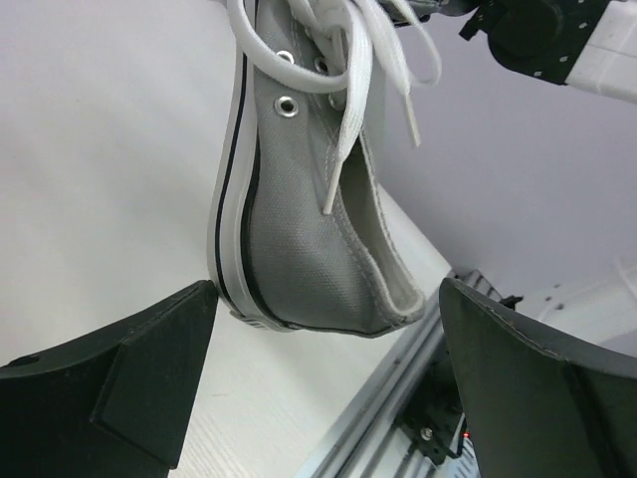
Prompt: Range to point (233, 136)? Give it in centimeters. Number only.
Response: 13.3

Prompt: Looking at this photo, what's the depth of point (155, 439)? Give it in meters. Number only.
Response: 0.099

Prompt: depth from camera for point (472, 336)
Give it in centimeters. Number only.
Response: 11.5

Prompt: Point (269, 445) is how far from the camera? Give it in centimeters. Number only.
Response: 34.0

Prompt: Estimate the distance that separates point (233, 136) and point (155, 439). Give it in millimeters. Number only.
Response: 94

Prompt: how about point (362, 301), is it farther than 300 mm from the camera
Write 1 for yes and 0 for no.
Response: 0

